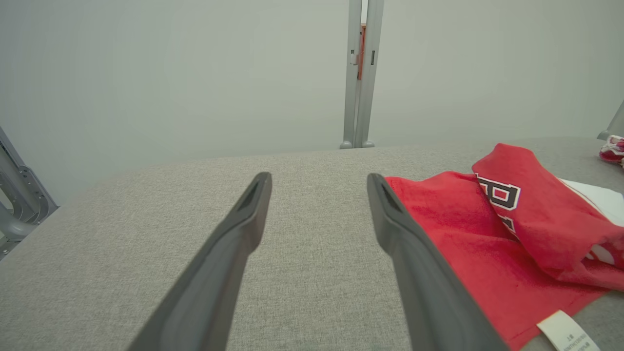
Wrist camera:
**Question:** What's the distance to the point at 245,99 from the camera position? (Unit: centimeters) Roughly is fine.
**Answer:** 65 cm

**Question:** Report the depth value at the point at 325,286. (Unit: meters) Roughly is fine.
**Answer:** 0.20 m

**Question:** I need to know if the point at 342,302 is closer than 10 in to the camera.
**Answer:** yes

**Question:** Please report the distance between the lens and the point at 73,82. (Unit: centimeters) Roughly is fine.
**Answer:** 58 cm

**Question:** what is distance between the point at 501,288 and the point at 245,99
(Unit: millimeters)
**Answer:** 643 mm

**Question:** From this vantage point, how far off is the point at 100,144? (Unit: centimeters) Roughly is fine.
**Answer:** 67 cm

